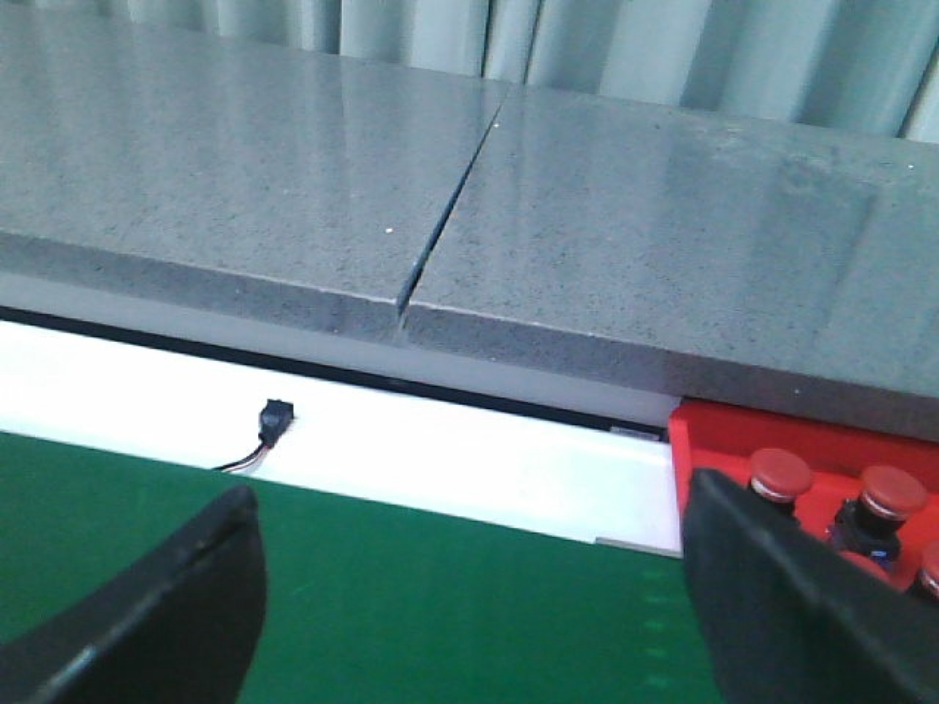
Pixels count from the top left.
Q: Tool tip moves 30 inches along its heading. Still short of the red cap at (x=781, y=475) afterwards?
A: no
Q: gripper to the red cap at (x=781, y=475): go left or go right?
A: Confirmed: right.
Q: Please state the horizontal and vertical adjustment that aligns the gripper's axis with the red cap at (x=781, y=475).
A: Go 7.4 inches right and 6.5 inches down.
